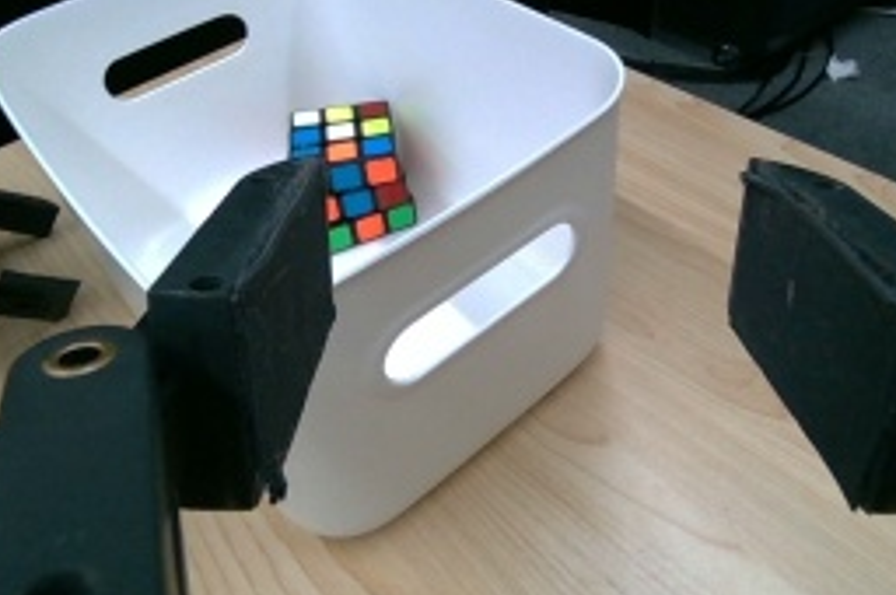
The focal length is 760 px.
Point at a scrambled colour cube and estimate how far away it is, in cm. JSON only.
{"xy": [344, 131], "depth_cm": 41.0}
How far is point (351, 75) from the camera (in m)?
0.446
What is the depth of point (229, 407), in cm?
7.2
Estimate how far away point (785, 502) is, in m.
0.295
